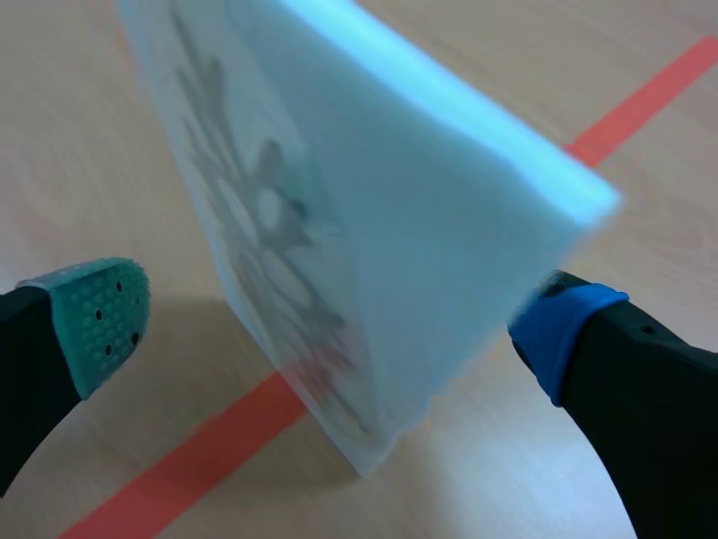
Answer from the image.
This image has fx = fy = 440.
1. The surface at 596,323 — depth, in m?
Around 0.086 m.
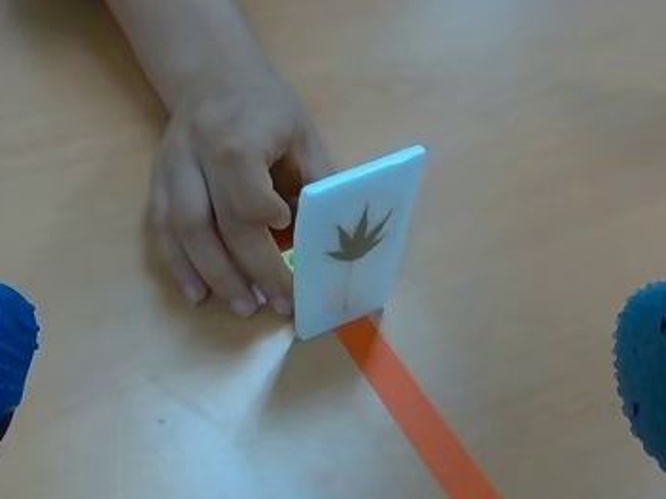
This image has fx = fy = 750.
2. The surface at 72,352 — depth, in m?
Around 0.313 m.
